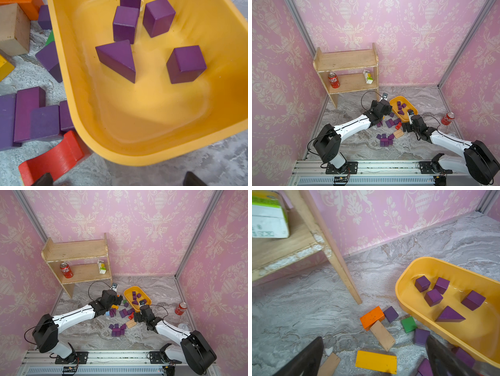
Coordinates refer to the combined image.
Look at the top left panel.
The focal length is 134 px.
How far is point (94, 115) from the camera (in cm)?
14.7
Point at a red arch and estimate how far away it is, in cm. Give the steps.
Position in the image: (52, 162)
Edges: (46, 152), (62, 175)
Span in pixels = sqrt((62 - 46)^2 + (175 - 152)^2) = 28 px
Actual span ≈ 2.9 cm
Depth = focal length * actual span / span in pixels = 134 * 2.9 / 28 = 13.9 cm
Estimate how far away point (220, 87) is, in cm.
14.8
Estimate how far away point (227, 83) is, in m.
0.140
